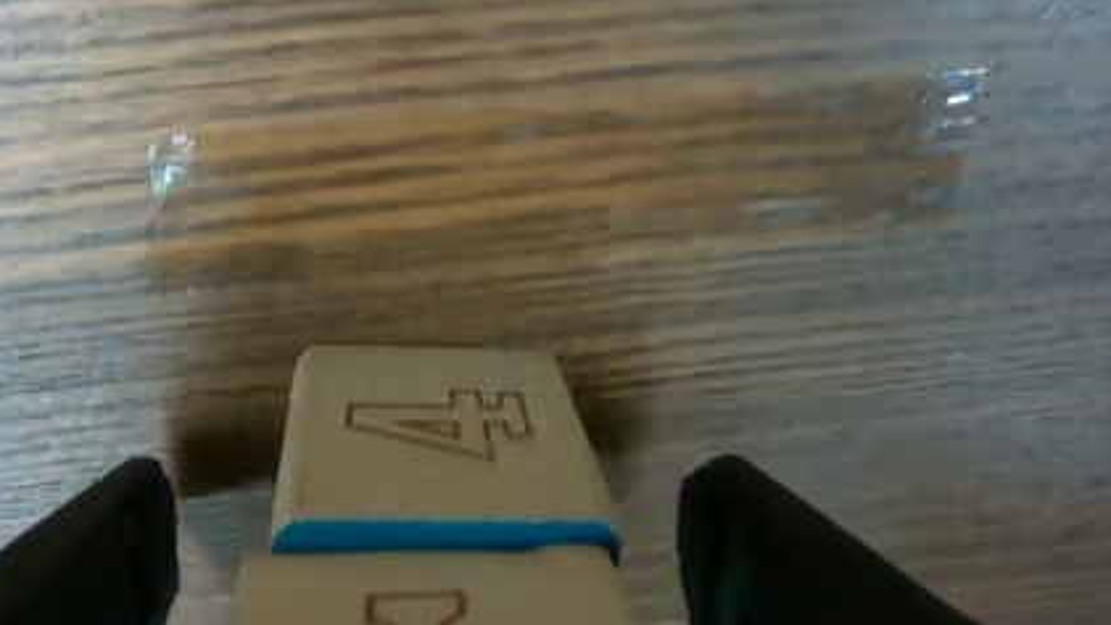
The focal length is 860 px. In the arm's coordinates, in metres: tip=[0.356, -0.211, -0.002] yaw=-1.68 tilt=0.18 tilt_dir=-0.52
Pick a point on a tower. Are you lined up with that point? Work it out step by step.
Tower: at (442, 415)
Where the gripper would land: (431, 453)
Offset right in the image ≈ 0.001 m
Offset up in the image ≈ 0.013 m
Image right, in the arm's axes = (cos(yaw), sin(yaw)) = (cos(-1.68), sin(-1.68)) = (-0.109, -0.994)
Image up, in the arm's axes = (-sin(yaw), cos(yaw)) = (0.994, -0.109)
Move = offset right × image right + offset up × image up = 0.001 × (-0.109, -0.994) + 0.013 × (0.994, -0.109) = (0.013, -0.002) m
Goal = tip + move = (0.356, -0.211) + (0.013, -0.002) = (0.369, -0.213) m
Distance to move = √(0.013² + (-0.002)²) = 0.013 m
Lined up (within 0.02 m)? 0.013 < 0.02, so yes
